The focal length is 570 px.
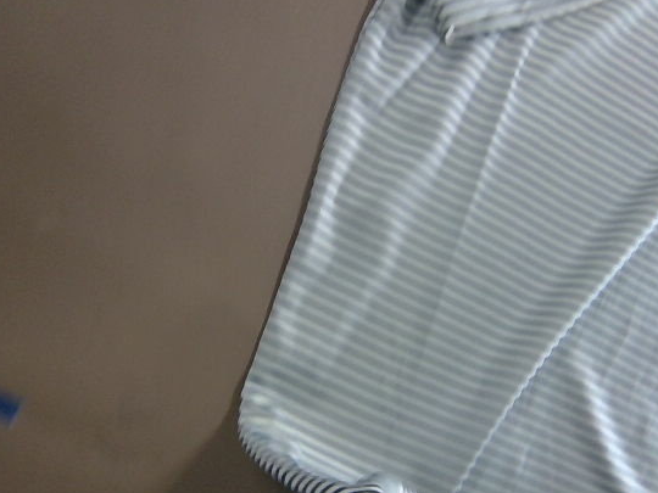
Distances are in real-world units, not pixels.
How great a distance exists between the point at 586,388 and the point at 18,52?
31.3 centimetres

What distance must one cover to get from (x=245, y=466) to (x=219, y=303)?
0.254ft

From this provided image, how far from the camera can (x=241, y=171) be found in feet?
0.847

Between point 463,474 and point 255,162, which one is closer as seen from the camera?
point 255,162

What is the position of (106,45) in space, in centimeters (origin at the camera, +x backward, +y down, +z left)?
(-24.4, -8.6, 9.5)

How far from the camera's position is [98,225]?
0.809 ft

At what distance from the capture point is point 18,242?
24.0 cm

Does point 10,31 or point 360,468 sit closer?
point 10,31

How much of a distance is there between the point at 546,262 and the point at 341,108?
13.0 centimetres

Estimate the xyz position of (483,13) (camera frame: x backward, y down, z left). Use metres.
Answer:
(-0.282, -0.114, -0.075)

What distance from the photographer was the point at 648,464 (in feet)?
1.006

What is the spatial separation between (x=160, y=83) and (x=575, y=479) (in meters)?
0.284

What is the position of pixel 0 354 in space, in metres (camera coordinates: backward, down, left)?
(-0.240, 0.047, 0.141)

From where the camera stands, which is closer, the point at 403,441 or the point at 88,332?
the point at 88,332

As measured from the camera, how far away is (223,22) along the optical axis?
0.254 metres

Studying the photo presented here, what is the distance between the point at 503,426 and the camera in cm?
28.5

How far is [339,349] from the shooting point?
0.268 m

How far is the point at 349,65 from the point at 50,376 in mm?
195

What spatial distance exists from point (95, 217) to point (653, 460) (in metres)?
0.313

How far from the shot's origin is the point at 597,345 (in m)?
0.298

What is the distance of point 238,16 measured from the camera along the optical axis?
0.255 m
